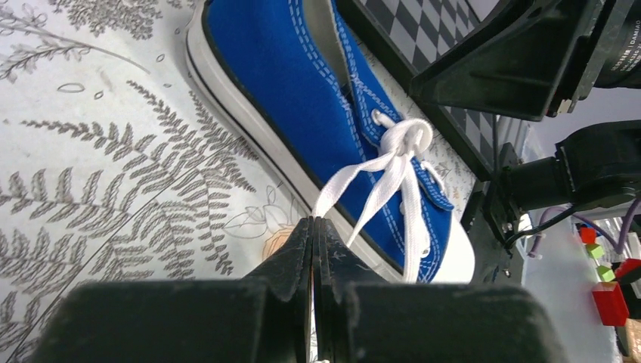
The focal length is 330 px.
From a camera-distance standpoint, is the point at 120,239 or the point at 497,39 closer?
the point at 120,239

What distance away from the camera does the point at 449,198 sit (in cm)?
33.5

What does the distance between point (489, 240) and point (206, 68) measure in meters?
0.345

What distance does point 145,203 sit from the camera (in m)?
0.138

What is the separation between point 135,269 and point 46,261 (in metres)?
0.028

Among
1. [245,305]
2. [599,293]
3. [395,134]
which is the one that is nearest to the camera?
[245,305]

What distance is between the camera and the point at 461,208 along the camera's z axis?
13.72 inches

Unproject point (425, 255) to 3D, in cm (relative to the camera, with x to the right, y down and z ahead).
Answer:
(6.4, 4.4, 20.0)

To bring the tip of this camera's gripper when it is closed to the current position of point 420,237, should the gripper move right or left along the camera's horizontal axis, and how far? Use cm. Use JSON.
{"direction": "right", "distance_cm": 6.0}

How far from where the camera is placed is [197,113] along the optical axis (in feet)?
0.546

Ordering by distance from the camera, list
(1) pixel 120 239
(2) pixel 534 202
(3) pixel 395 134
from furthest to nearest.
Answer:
(2) pixel 534 202 → (3) pixel 395 134 → (1) pixel 120 239

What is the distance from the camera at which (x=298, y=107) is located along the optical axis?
0.158 m

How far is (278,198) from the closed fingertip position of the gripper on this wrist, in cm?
4.5

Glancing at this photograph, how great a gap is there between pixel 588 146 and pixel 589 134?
1.5 centimetres

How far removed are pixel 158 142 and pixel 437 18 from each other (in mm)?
378

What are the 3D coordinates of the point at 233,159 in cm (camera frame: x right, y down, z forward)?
(-4.7, -1.3, 17.3)

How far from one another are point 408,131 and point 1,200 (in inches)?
6.81

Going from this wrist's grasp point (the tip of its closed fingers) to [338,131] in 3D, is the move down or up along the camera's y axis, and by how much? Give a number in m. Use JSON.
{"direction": "up", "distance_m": 0.045}

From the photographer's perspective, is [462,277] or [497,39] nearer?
[497,39]

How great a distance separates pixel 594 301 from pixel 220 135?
80.6 centimetres

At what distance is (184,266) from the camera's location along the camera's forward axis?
5.60 inches

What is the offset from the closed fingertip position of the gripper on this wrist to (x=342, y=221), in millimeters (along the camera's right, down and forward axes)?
(13, 1, 28)

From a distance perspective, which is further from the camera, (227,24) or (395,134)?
(395,134)

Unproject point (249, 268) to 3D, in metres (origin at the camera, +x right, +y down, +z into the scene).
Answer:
(-0.037, 0.042, 0.163)

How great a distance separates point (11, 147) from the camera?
11.3cm

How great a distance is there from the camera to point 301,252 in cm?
9.8

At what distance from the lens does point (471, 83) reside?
22.5cm
